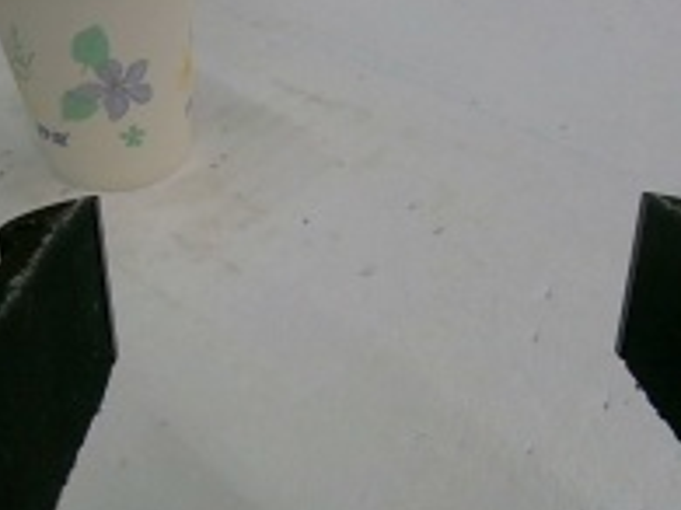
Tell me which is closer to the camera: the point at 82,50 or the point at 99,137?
the point at 82,50

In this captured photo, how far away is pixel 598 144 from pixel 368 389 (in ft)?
0.500

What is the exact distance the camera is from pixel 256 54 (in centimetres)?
34.4

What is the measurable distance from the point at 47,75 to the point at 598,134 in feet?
0.670

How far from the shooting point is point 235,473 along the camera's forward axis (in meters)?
0.182

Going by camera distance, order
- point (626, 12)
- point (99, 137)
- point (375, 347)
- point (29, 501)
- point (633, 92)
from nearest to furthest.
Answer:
point (29, 501), point (375, 347), point (99, 137), point (633, 92), point (626, 12)

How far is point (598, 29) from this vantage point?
37.5 cm

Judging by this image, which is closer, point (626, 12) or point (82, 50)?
point (82, 50)

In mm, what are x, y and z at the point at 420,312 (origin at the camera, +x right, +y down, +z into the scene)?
(23, 17, 225)

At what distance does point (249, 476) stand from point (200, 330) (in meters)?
0.051

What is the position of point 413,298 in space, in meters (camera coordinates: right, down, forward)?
(0.022, 0.013, 0.230)

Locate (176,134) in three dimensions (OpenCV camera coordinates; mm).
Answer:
(-58, -42, 265)

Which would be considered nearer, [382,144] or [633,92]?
[382,144]

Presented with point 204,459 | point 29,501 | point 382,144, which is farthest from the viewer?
point 382,144

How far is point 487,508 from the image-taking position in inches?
7.03

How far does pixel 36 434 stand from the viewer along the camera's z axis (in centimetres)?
8.7

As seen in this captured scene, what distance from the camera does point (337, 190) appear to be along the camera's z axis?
0.269m

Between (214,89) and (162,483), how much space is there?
18.8 cm

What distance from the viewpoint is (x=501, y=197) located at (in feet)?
0.887

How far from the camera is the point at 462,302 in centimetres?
23.0

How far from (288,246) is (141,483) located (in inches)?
3.69

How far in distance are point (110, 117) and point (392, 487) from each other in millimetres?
147

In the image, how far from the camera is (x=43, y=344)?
0.090 m
